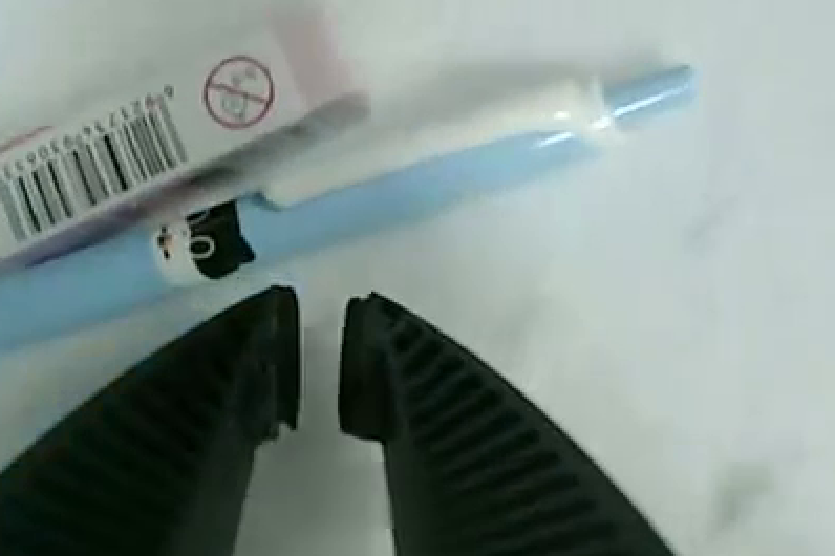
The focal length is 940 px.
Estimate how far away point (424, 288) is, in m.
0.145
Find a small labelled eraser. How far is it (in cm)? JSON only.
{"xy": [219, 114], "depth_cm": 14.1}
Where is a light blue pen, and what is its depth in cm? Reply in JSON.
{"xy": [364, 191], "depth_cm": 14.3}
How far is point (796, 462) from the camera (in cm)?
13.0
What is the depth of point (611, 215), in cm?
14.1
